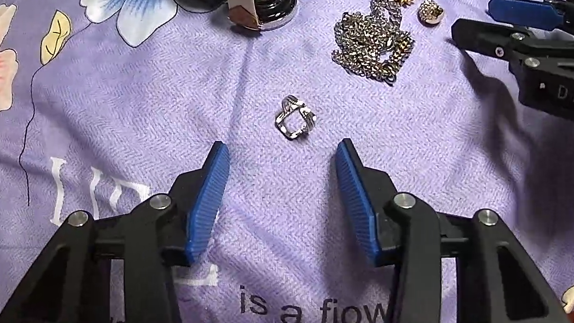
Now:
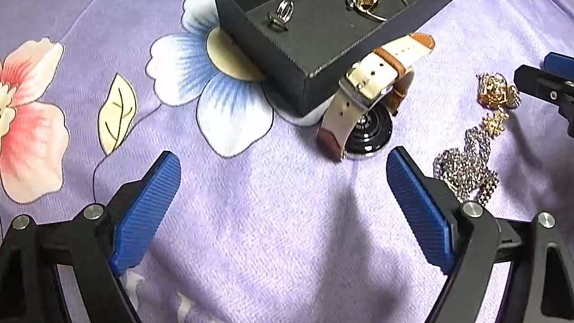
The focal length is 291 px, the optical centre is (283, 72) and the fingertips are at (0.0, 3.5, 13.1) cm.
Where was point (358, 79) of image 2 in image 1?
out of view
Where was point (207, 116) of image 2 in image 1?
[124, 21]
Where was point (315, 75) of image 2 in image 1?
out of view
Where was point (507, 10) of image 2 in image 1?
out of view
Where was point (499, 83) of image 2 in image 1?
out of view
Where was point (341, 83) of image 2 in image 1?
out of view
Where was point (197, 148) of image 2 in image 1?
[115, 45]
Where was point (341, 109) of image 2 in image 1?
out of view
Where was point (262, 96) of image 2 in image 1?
out of view
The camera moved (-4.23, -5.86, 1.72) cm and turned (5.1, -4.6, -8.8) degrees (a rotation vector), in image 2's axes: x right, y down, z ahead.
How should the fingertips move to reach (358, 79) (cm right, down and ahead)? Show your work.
Match in image 1: out of view, so can't triangulate
Depth by eye: about 12.4 cm
Right of the camera = (x - centre x) * depth / focal length = (358 - 283) * 12.4 / 291 = 3.2 cm
Down from the camera = (y - centre y) * depth / focal length = (79 - 72) * 12.4 / 291 = 0.3 cm
Offset = (right, down, depth) - fingertips = (3.2, 0.3, 12.4) - (0.0, 3.5, 13.1) = (3.2, -3.2, -0.7) cm
Between the fingers? no
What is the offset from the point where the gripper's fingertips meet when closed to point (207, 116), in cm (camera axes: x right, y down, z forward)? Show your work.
Match in image 1: (124, 21)
Lens distortion: too large to triangulate
Depth by eye: about 16.3 cm
Right of the camera: about -4.4 cm
Down from the camera: about 2.6 cm
Offset = (right, down, depth) - fingertips = (-4.4, 2.6, 16.3) - (0.0, 3.5, 13.1) = (-4.4, -0.9, 3.2) cm
Between the fingers? no
